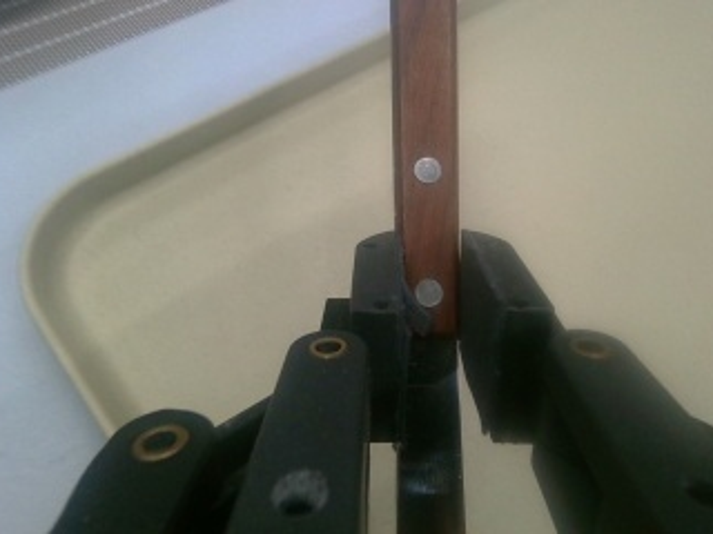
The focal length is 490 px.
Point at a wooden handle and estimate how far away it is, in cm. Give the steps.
Position in the image: (424, 261)
Opposite edges: (396, 168), (456, 167)
Size in pixels = sqrt((456 - 396)**2 + (168 - 167)**2) = 60 px
Real size ~ 1.2 cm
Depth = focal length * real size / size in pixels = 490 * 1.2 / 60 = 9.8 cm
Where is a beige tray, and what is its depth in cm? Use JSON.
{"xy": [658, 112], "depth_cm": 22.3}
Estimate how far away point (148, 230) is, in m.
0.159
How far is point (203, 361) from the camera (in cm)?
14.7
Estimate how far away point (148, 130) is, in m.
0.177
